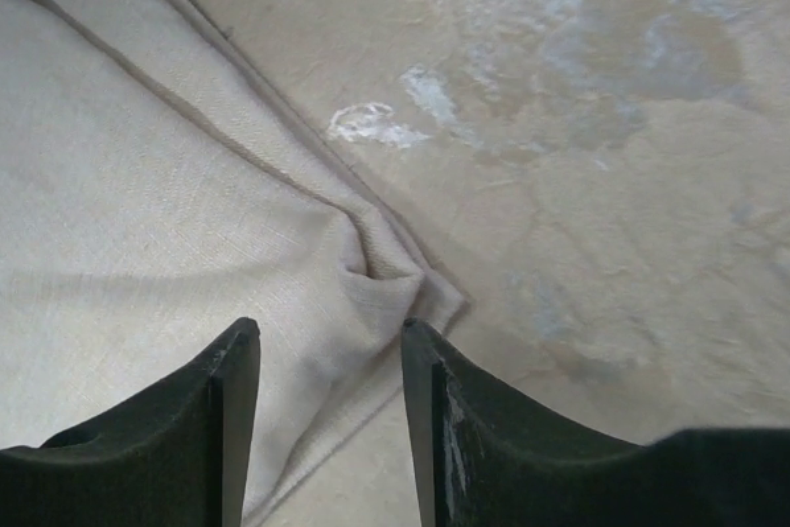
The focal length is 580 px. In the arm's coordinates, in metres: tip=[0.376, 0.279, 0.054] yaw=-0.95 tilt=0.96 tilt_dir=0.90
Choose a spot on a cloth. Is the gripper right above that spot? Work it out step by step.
Cloth: at (81, 205)
Where the gripper would land: (363, 322)
Offset right in the picture ≈ -0.120 m
Offset up in the picture ≈ 0.042 m
Picture right, in the arm's axes = (cos(yaw), sin(yaw)) = (cos(-0.95), sin(-0.95)) = (0.582, -0.813)
Picture up, in the arm's axes = (-sin(yaw), cos(yaw)) = (0.813, 0.582)
Move = offset right × picture right + offset up × picture up = -0.120 × (0.582, -0.813) + 0.042 × (0.813, 0.582) = (-0.036, 0.122) m
New position = tip + move = (0.376, 0.279) + (-0.036, 0.122) = (0.340, 0.401) m
Distance to move = √((-0.036)² + 0.122²) = 0.127 m
Lined up (within 0.02 m)? 0.127 ≥ 0.02, so no
